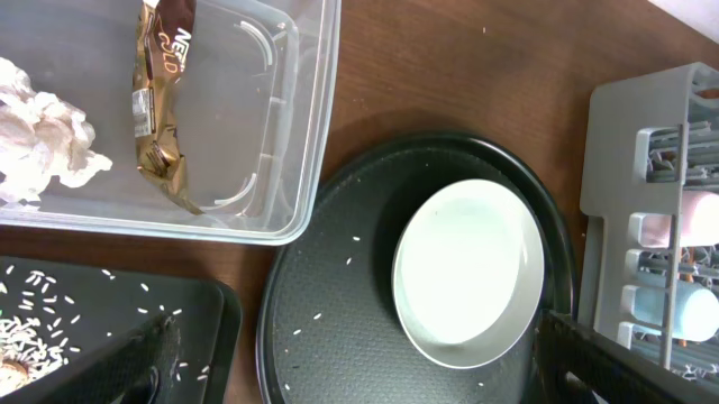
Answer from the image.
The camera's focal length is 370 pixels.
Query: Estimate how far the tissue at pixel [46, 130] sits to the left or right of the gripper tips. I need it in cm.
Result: Left: 18.0 centimeters
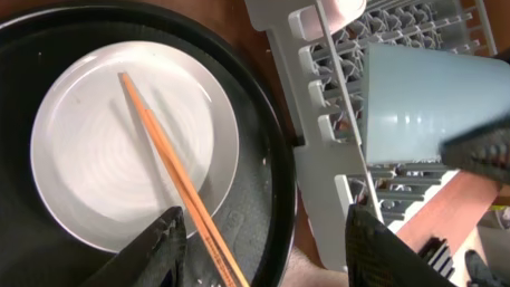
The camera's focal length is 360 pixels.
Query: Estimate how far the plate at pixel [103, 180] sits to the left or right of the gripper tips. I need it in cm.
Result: Left: 14.3 centimeters
